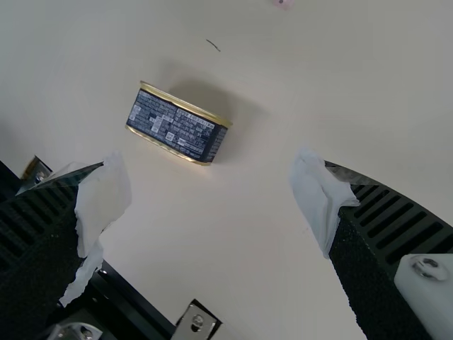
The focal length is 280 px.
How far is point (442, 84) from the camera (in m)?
0.255
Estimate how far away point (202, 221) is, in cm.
31.0
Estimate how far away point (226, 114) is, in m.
0.308
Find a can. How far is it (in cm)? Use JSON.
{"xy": [177, 126], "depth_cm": 26.3}
